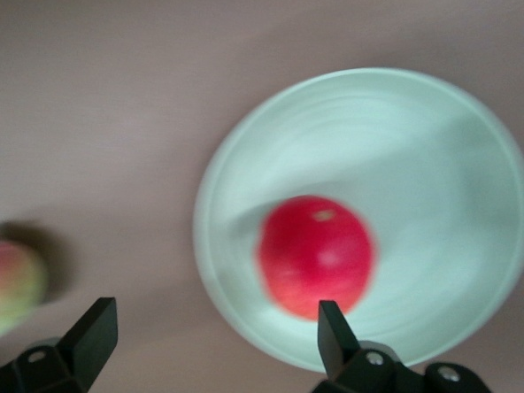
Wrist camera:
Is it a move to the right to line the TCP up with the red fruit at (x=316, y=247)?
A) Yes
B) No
A
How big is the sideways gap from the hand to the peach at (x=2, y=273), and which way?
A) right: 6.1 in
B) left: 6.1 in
B
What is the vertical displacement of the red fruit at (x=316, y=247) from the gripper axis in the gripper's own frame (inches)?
Up: 0.5 in
